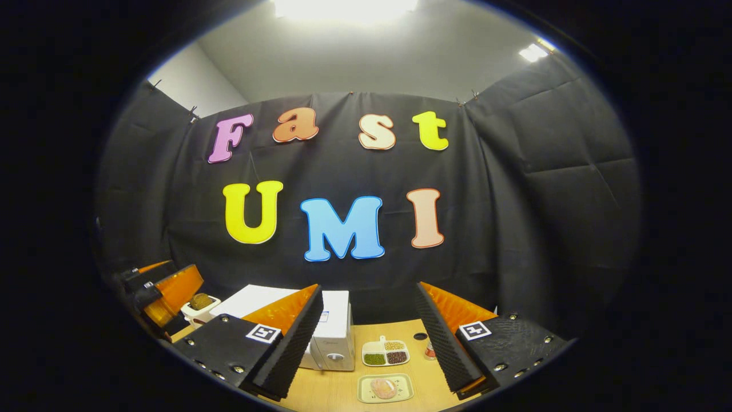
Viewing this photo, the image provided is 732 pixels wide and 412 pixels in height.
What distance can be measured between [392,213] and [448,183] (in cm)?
33.2

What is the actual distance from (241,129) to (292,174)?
1.518ft

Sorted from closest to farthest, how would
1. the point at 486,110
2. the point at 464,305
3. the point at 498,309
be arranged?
the point at 464,305, the point at 498,309, the point at 486,110

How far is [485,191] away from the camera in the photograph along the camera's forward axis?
76.6cm

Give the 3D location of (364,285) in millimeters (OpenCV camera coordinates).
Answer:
(-7, 378, 738)

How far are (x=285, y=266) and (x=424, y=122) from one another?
3.525 ft

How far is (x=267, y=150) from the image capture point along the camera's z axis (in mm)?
749

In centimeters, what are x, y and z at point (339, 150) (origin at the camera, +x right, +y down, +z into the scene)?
(-12.3, -30.5, 79.4)

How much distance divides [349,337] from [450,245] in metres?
0.641

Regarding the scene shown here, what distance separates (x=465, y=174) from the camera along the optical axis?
825 mm

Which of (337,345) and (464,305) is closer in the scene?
(464,305)

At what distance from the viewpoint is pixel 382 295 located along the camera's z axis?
29.09 inches

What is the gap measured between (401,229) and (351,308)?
0.464m

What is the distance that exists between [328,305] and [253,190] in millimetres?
634

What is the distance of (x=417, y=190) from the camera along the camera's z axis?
31.91 inches

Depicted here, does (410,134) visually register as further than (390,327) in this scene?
Yes

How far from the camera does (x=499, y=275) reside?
59.5cm

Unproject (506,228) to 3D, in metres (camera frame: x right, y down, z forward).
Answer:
(0.610, 0.094, 0.623)

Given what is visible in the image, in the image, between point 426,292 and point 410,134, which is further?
point 410,134

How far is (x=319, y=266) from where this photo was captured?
72.9cm

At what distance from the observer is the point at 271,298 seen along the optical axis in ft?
1.520

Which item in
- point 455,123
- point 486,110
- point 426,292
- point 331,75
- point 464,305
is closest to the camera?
point 464,305

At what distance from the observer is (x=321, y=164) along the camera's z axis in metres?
0.777
